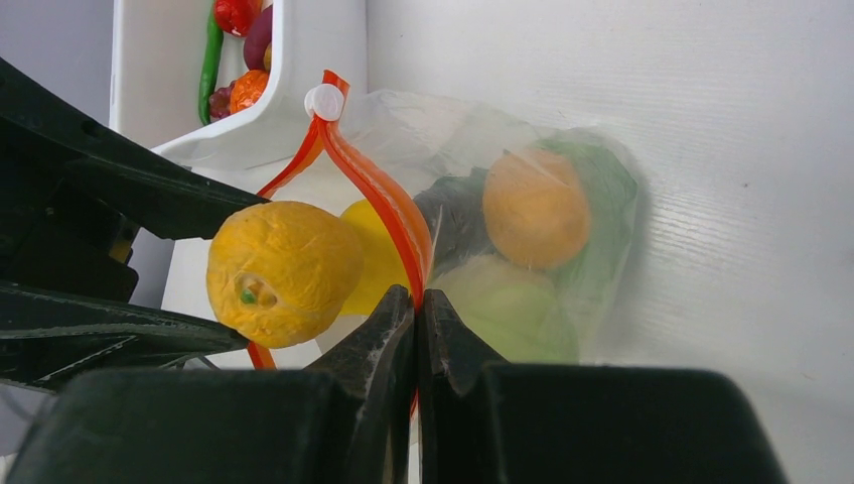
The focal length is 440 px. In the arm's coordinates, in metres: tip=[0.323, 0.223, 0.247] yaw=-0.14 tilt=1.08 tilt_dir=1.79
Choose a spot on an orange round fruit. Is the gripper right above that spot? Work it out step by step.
Orange round fruit: at (286, 257)
Going straight down, the gripper lands at: (581, 288)
Error right in the picture ≈ -0.040 m
Error up in the picture ≈ 0.013 m
Picture right, in the arm's axes = (cos(yaw), sin(yaw)) = (cos(-0.14), sin(-0.14)) = (0.990, -0.140)
Picture up, in the arm's axes = (-sin(yaw), cos(yaw)) = (0.140, 0.990)
Move = error right × picture right + error up × picture up = -0.040 × (0.990, -0.140) + 0.013 × (0.140, 0.990) = (-0.038, 0.018) m
Goal = tip + move = (0.323, 0.223) + (-0.038, 0.018) = (0.285, 0.241) m
Length of the move = √((-0.038)² + 0.018²) = 0.042 m
Lined up (within 0.02 m)? 0.042 ≥ 0.02, so no
